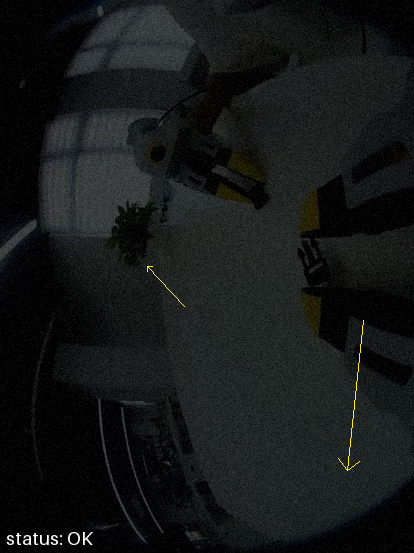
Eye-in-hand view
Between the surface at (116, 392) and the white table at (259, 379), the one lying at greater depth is the surface at (116, 392).
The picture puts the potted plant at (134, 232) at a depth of 87.1 centimeters.
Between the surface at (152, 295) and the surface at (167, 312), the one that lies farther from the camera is the surface at (152, 295).
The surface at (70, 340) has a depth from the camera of 252.8 centimeters.
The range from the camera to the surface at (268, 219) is 18.2 centimeters.
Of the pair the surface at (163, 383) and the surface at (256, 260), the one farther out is the surface at (163, 383).
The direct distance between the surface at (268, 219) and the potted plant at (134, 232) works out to 85.4 centimeters.
